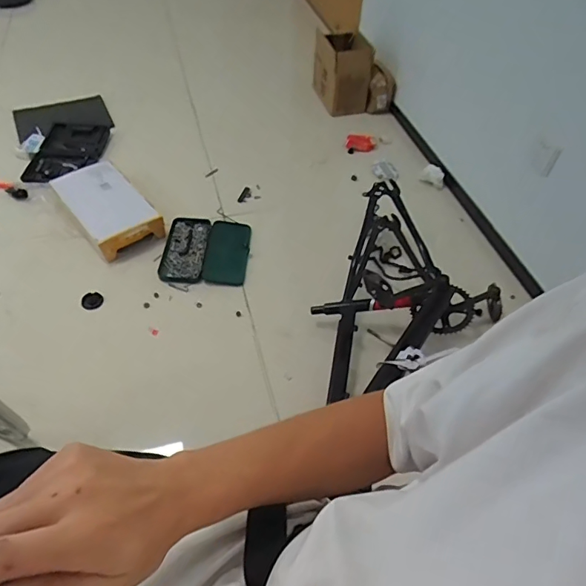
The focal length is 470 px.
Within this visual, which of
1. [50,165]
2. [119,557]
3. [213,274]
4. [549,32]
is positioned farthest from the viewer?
[50,165]

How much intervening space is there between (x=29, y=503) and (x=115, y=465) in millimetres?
55

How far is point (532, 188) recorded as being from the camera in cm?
129.1

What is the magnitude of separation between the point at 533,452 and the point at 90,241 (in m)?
1.373

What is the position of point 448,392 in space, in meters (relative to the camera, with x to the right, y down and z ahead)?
(0.099, 0.063, 0.302)

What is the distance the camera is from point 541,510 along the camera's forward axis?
0.209 metres

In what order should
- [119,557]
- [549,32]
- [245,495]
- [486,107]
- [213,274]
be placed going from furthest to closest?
[213,274], [486,107], [549,32], [245,495], [119,557]

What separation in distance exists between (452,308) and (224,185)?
2.899 feet

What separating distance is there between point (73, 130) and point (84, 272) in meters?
0.660

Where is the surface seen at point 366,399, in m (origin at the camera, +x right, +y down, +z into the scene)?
(0.063, 0.092, 0.412)

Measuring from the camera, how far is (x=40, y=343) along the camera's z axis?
1.206 meters

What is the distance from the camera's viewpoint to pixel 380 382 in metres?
1.076

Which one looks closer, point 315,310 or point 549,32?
point 549,32

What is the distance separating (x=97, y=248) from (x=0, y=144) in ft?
2.404

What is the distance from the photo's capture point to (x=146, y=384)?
118.5 cm

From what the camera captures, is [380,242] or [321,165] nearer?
[380,242]

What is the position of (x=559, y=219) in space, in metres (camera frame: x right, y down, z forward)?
(0.781, -0.214, 1.390)

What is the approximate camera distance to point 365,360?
1.245 metres

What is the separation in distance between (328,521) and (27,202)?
152.3cm

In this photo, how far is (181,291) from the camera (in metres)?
1.305

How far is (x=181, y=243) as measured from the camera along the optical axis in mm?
1421

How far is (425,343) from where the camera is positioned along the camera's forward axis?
46.52 inches

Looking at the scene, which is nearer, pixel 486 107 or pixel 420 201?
pixel 486 107
